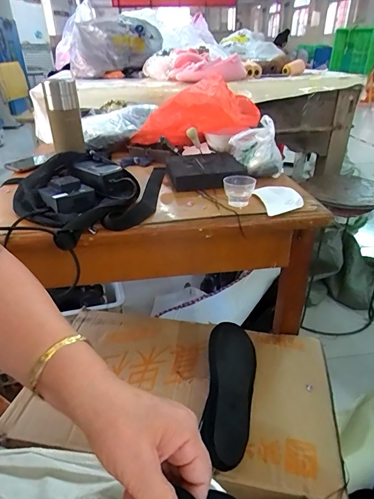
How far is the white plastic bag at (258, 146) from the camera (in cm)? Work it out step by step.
Endpoints: (263, 115), (263, 177)
Real size ~ 12.7 cm
Size in the image = 177 - 115 = 62 px
Focal length ~ 350 px
Depth = focal length * real size / size in the image = 350 * 12.7 / 62 = 71.7 cm
